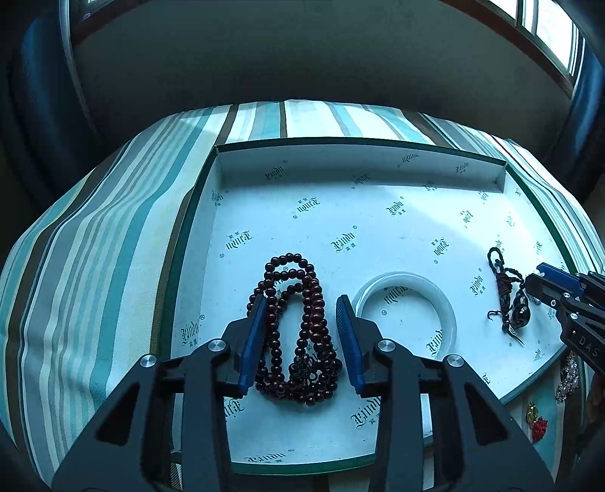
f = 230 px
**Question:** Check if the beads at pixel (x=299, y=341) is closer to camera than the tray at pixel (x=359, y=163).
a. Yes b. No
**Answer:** a

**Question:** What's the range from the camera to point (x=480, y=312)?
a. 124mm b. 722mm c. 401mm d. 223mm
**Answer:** a

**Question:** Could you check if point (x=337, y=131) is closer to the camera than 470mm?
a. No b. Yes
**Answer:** b

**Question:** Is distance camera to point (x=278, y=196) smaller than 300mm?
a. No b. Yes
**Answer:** b

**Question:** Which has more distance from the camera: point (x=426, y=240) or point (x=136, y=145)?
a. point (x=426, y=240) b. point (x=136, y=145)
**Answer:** b

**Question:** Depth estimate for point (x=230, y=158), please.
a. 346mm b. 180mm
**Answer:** b

